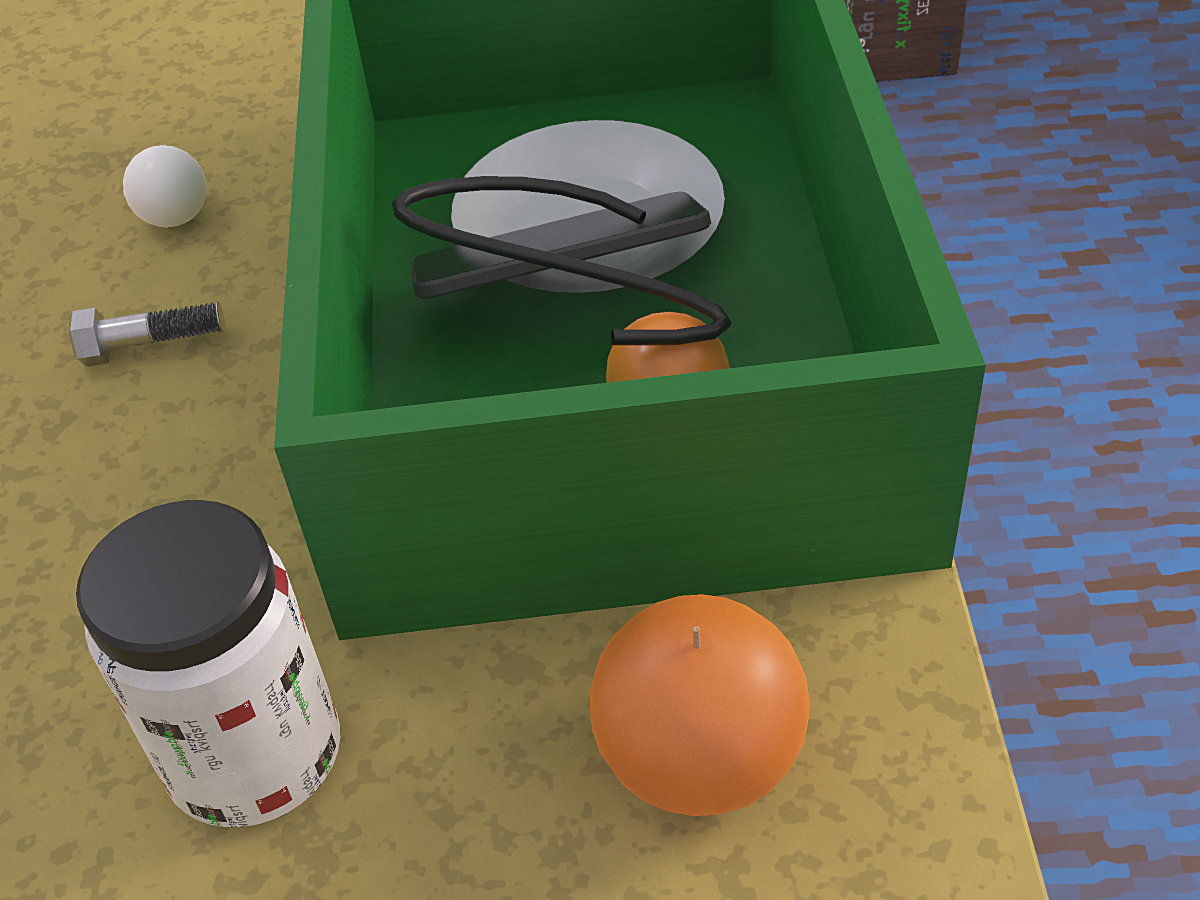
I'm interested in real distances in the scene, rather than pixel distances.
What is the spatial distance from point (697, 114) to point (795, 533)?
34.0cm

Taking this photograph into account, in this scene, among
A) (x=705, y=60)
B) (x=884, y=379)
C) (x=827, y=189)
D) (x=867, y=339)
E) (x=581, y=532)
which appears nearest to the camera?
(x=884, y=379)

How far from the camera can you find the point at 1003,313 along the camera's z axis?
1.80m

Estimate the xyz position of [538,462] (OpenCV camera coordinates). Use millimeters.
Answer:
(-23, 5, 563)

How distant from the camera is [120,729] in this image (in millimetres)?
610

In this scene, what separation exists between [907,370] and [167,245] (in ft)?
1.47

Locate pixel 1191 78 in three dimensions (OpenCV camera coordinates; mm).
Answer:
(823, -517, 2095)

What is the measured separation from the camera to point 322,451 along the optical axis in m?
0.55

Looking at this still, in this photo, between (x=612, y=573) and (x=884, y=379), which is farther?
(x=612, y=573)

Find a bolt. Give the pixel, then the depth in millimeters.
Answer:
[137,329], 747 millimeters

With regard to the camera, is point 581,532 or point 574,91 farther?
point 574,91

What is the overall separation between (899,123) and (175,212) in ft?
4.77

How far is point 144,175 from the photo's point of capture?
797 millimetres

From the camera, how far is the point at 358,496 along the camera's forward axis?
1.862 ft

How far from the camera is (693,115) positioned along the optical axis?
861mm

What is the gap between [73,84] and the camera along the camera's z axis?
3.058 ft

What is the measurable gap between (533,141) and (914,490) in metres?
0.34

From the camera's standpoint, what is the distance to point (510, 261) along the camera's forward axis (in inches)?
27.55
